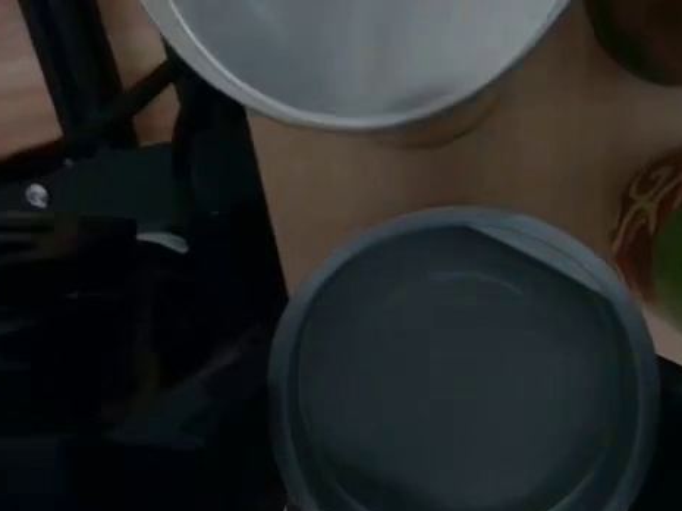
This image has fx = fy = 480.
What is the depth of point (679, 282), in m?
0.114
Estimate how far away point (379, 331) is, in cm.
8.4
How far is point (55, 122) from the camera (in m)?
0.225
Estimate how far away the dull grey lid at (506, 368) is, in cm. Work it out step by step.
Actual size: about 6.3 cm
Endpoints: (272, 368), (654, 368)
Apparent size = 654 - 272 = 382 px
Distance from the camera = focal length * actual size / apparent size = 480 * 6.3 / 382 = 7.9 cm
